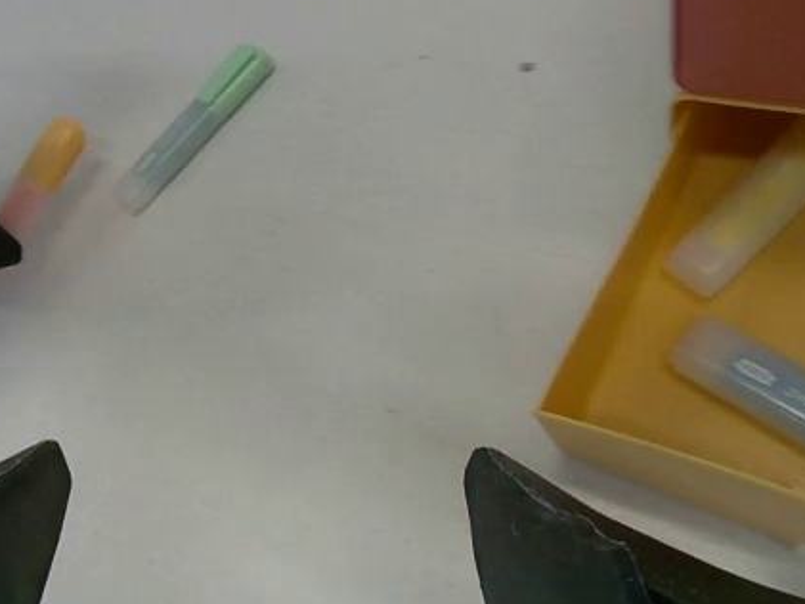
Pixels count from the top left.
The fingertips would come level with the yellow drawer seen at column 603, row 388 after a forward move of 10.1 centimetres.
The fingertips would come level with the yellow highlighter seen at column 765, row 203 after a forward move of 14.4 centimetres.
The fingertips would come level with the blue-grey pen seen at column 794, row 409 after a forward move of 6.9 centimetres.
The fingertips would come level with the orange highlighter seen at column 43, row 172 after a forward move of 27.5 centimetres.
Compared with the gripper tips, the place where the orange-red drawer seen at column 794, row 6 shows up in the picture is higher.
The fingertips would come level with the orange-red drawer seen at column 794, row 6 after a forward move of 11.6 centimetres.
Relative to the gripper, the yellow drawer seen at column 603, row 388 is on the right.
